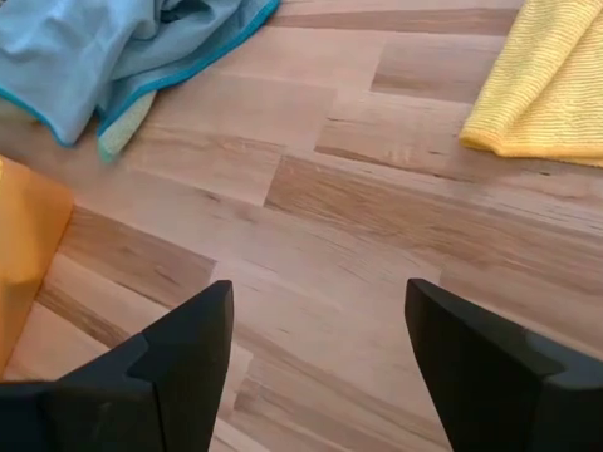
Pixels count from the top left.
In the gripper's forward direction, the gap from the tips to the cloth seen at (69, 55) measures 0.280 metres.
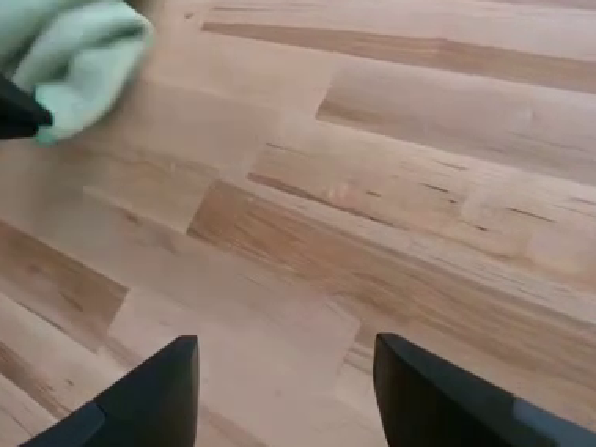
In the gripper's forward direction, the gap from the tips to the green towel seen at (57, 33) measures 0.268 metres.
